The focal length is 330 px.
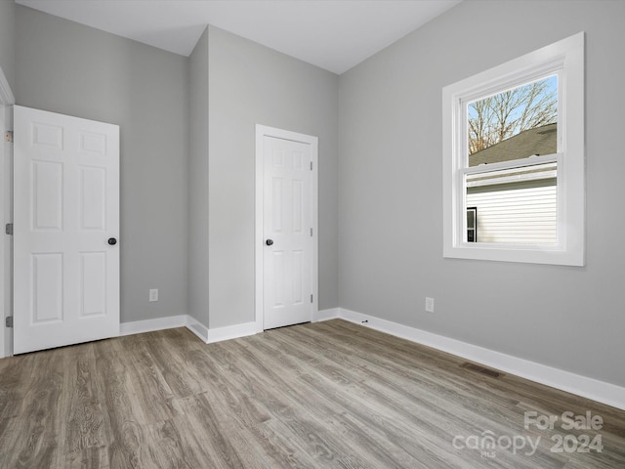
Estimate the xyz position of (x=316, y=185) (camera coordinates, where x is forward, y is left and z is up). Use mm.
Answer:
(3932, -53, 593)

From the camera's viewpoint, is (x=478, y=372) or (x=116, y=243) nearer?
(x=478, y=372)

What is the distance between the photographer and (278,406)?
198 centimetres

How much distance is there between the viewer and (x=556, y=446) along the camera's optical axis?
5.31 feet

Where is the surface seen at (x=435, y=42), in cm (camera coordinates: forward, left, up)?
(301, -113, 176)

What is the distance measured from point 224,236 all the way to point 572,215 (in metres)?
2.82

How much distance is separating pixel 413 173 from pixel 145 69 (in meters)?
3.01

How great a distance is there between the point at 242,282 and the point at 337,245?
1368 mm

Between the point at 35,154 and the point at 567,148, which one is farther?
the point at 35,154

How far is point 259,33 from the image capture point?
10.9 feet

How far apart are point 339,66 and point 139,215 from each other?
2875mm

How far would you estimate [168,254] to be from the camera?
3.63 metres

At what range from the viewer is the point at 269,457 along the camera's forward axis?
153cm

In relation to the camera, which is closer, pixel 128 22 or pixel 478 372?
pixel 478 372

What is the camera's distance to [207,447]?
5.27ft

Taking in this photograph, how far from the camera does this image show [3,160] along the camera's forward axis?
8.77 ft

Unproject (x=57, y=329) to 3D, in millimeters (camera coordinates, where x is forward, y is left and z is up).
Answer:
(2924, 2282, -851)

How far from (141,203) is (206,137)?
1024 millimetres

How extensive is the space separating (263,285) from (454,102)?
2544mm

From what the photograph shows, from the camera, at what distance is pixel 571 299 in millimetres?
2172

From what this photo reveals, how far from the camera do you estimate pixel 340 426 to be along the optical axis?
1.78 meters
